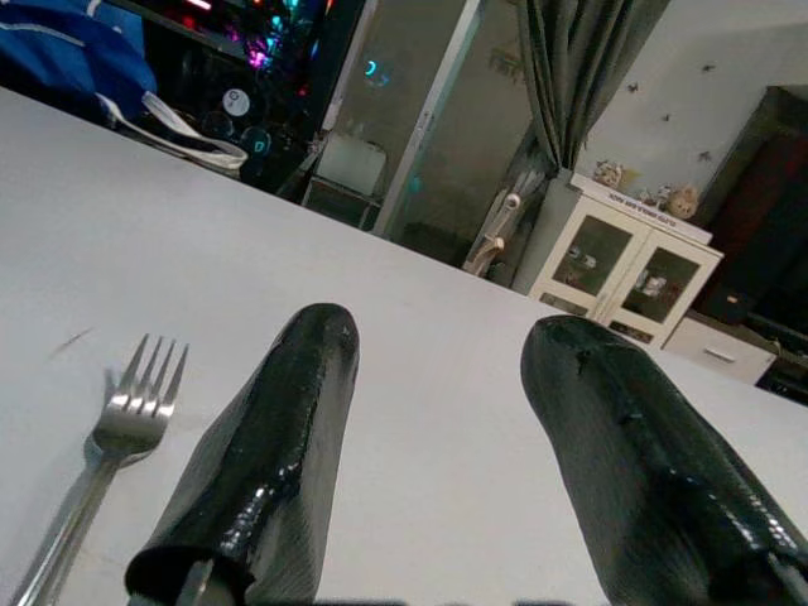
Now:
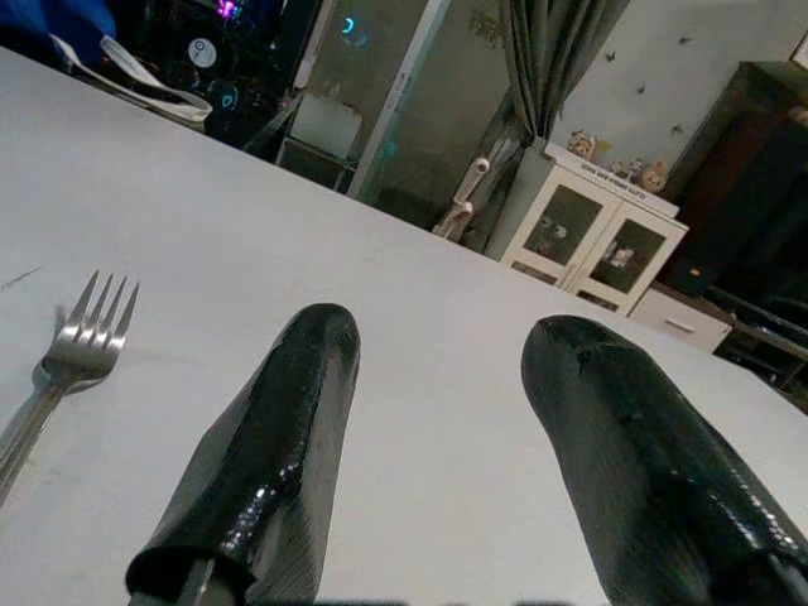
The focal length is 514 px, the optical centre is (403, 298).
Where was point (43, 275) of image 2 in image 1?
[92, 339]
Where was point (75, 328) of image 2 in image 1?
[124, 397]
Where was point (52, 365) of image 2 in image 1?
[104, 439]
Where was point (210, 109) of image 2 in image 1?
[244, 156]
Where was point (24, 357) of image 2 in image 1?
[75, 429]
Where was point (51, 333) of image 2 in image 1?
[100, 400]
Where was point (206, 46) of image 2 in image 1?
[239, 95]
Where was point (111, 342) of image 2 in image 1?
[160, 410]
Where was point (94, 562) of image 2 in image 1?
out of view
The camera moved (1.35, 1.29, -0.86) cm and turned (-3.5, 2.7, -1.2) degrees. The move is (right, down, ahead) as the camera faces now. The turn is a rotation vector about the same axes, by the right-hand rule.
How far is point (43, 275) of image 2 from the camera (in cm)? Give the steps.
Same point in image 1: (92, 339)
Lens distortion: small
Corrected for the turn = (92, 339) rotated by (3.5, -2.7, 1.2) degrees = (58, 301)
Parallax in y = 301 - 275 = 26 px
Pixels from centre = 301 - 298 = 3 px
Depth = (focal length * move down - pixels from centre * move ahead) / parallax = (514 * 1.29 - 3 * (-0.86)) / 26 = (663.06 - (-2.58)) / 26 = 665.64 / 26 = 25.6 cm
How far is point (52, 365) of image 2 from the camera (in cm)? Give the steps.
Same point in image 1: (104, 439)
Lens distortion: small
Corrected for the turn = (104, 439) rotated by (3.5, -2.7, 1.2) degrees = (73, 403)
Parallax in y = 403 - 365 = 38 px
Pixels from centre = 403 - 298 = 105 px
Depth = (focal length * move down - pixels from centre * move ahead) / parallax = (514 * 1.29 - 105 * (-0.86)) / 38 = (663.06 - (-90.3)) / 38 = 753.36 / 38 = 19.8 cm
